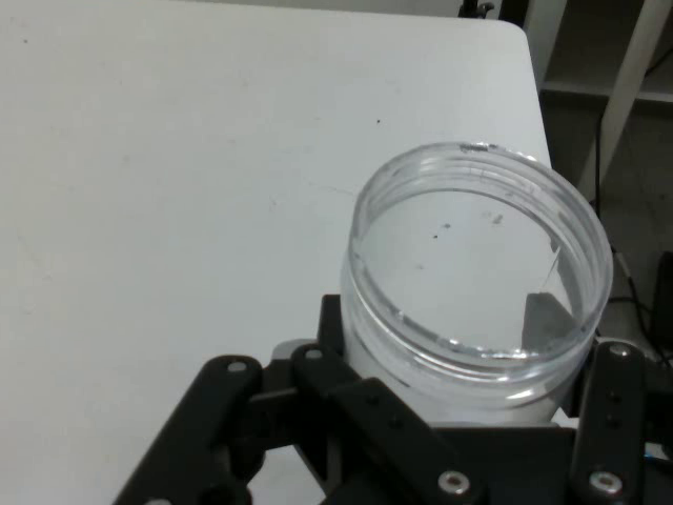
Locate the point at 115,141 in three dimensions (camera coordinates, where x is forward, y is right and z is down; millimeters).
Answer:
(533, -185, -92)

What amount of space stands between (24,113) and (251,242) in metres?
0.254

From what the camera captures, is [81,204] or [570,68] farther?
[570,68]

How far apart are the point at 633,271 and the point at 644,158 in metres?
0.311

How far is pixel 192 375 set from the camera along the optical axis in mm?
393

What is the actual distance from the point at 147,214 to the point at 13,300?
0.109 m

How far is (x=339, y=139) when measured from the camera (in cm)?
53.8

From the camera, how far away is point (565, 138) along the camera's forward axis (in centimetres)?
134.6

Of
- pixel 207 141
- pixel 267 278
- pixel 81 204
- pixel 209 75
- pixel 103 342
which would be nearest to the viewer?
pixel 103 342

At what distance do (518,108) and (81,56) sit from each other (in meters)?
0.411

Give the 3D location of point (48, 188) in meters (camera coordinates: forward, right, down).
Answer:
(0.497, -0.223, -0.049)

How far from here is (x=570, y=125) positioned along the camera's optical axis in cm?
137.1

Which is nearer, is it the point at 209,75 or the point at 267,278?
the point at 267,278

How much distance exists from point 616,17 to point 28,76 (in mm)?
1120

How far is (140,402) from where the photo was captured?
382mm

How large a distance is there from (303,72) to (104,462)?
386mm

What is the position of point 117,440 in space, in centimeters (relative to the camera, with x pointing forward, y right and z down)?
(36.7, -12.6, 10.8)

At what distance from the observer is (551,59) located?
3.902 feet

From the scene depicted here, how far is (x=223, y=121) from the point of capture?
55.1cm

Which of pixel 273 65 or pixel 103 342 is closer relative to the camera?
pixel 103 342

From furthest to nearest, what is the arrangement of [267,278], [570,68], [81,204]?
[570,68] > [81,204] > [267,278]

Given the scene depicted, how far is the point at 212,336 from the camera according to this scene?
16.21 inches

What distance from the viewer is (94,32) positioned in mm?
638
